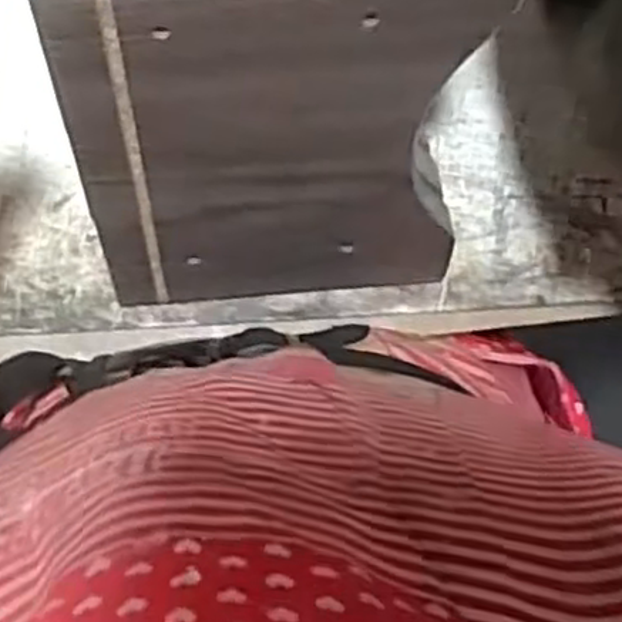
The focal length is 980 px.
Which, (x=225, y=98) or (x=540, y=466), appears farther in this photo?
(x=225, y=98)

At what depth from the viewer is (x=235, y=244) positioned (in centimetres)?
39.9

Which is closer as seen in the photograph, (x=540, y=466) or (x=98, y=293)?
(x=540, y=466)

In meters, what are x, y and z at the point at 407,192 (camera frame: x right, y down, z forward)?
(0.038, -0.046, 0.380)

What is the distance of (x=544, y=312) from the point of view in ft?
1.52

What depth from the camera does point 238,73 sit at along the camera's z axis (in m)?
0.31

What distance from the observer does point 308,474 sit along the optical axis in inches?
9.41

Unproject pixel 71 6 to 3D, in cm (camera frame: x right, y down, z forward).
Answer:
(-6.9, -8.8, 27.8)

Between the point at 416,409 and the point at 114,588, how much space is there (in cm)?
14.5

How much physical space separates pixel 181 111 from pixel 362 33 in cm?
6.7

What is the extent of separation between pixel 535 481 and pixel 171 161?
16.9cm

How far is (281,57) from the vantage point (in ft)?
1.02

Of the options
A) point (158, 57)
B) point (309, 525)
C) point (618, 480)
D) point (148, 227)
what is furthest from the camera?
point (148, 227)

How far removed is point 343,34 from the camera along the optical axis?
0.30 meters

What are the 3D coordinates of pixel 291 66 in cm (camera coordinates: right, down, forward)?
(-0.6, -7.9, 31.4)

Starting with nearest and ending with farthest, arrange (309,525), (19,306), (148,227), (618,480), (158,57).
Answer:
(309,525) < (618,480) < (158,57) < (148,227) < (19,306)

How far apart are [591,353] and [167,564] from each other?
0.73m

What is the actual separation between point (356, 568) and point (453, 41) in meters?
0.18

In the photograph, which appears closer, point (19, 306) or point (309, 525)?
point (309, 525)

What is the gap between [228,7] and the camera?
28.8 cm

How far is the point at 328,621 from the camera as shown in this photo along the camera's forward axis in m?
0.18

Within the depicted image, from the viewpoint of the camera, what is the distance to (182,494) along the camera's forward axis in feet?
0.70

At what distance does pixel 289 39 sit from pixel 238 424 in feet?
0.41
